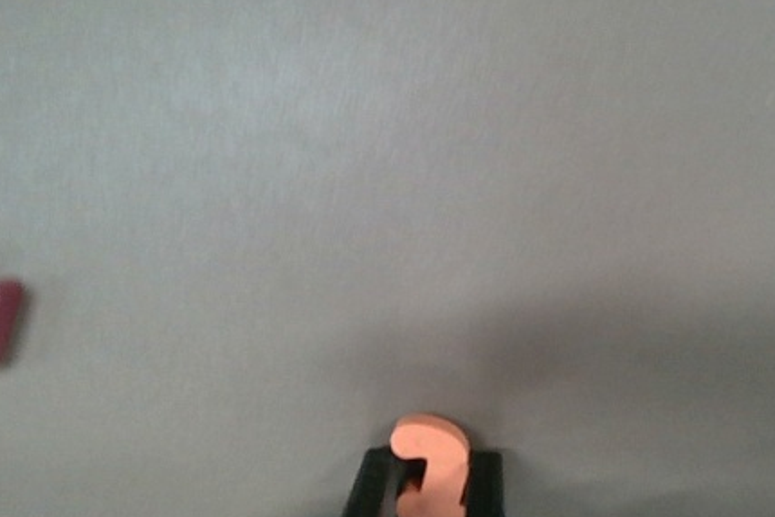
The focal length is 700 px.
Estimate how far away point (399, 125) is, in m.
0.162
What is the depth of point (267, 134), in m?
0.163
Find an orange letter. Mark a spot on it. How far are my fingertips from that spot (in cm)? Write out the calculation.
Where the fingertips would meet: pixel (436, 494), depth ≈ 16.4 cm
Orange letter: pixel (431, 481), depth ≈ 14.9 cm
Ahead = object depth - fingertip depth = 14.9 - 16.4 = -1.5 cm
Right of the fingertips ≈ 0.0 cm
Down from the fingertips ≈ -0.8 cm
Distance = √(ahead² + right² + down²) = √((-1.5)² + 0.0² + (-0.8)²) = 1.7 cm
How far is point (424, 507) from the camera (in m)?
0.150
